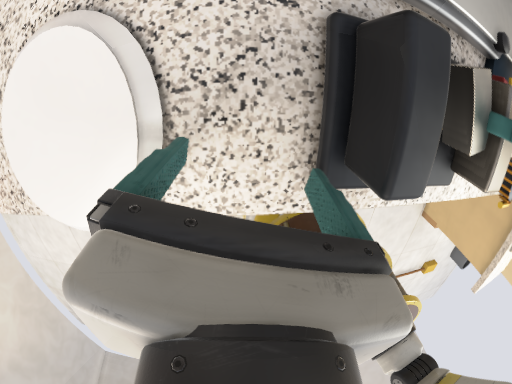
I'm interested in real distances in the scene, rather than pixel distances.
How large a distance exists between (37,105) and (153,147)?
15.9cm

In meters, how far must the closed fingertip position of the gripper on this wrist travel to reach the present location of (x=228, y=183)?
0.048

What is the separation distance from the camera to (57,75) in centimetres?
12.0

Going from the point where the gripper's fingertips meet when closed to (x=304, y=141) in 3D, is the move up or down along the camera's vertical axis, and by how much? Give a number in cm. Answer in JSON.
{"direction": "up", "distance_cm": 2.7}

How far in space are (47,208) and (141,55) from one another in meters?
0.235

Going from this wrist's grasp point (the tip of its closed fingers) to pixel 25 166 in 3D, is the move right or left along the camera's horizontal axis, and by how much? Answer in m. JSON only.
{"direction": "left", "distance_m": 0.292}

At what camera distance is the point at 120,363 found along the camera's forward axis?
2.666 m

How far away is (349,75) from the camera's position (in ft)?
0.510

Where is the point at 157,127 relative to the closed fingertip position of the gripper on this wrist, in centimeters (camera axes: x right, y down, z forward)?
(-8.6, -3.6, -0.7)

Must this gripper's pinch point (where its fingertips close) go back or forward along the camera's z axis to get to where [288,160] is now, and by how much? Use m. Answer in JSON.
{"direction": "forward", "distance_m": 0.032}

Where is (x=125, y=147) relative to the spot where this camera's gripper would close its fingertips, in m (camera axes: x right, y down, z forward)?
(-0.115, -0.017, -0.015)

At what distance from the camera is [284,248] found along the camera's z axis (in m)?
0.069

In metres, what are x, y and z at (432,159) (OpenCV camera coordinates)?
(0.132, -0.024, 0.119)

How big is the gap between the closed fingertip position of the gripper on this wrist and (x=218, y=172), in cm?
4.6

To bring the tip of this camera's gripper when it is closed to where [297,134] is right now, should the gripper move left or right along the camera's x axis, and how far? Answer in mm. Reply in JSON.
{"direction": "right", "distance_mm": 47}

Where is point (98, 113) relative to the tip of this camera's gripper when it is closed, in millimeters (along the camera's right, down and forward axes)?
(-140, -48, -35)

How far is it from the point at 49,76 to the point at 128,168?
0.464ft

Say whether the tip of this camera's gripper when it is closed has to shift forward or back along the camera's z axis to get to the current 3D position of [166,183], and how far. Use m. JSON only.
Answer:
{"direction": "back", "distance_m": 0.053}

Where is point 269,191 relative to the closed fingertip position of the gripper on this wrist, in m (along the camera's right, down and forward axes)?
(0.020, 0.023, 0.048)

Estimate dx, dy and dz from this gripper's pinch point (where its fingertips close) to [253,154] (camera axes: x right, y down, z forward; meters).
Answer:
(0.003, -0.014, 0.026)
